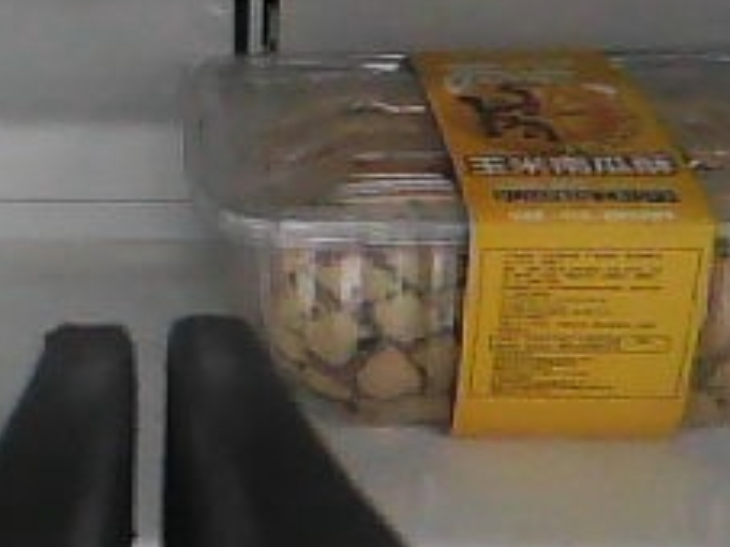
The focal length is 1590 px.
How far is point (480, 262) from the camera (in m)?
0.485
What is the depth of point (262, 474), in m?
0.092
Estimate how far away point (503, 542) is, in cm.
47.6
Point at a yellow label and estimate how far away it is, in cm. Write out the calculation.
Location: (557, 239)
Endpoints: (470, 252), (713, 227)
Size in the image = √((713 − 470)² + (252 − 227)²) = 244 px
Physical size ≈ 7.2 cm
Distance = focal length × physical size ÷ size in the image = 1590 × 7.2 ÷ 244 = 46.9 cm
